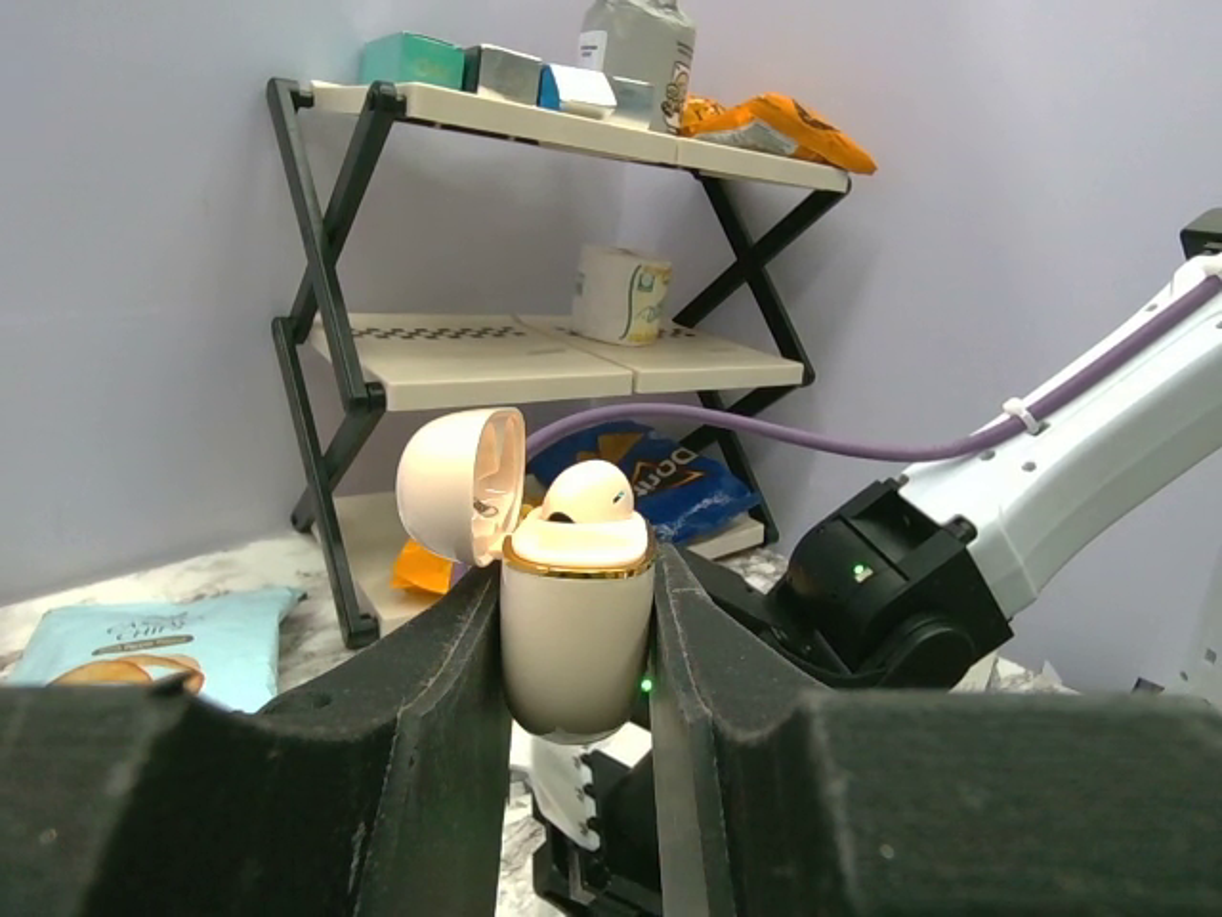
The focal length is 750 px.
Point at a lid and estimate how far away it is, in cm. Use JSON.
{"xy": [461, 478], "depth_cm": 11.1}
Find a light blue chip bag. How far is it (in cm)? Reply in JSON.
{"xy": [218, 640], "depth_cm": 53.2}
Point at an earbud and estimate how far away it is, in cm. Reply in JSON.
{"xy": [592, 491], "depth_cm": 13.0}
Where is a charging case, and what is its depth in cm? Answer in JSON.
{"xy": [579, 577], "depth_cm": 10.7}
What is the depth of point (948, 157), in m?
0.77
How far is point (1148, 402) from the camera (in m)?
0.29
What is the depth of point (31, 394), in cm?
58.6
